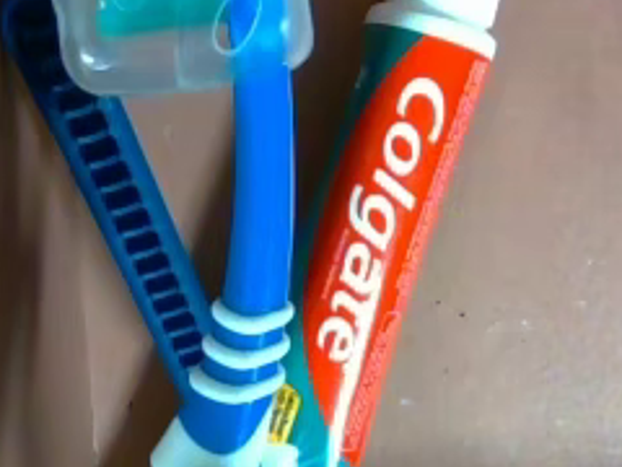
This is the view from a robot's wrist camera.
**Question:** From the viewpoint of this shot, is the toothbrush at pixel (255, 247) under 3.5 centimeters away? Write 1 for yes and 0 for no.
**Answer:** 0

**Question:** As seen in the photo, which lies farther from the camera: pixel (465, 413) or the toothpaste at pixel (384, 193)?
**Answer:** That's pixel (465, 413).

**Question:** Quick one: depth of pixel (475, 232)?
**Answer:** 165 millimeters or so.

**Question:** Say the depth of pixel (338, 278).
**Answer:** Roughly 140 millimeters.

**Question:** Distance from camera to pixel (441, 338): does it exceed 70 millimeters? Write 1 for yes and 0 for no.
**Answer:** 1

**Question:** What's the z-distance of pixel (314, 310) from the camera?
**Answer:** I'd estimate 141 millimeters.

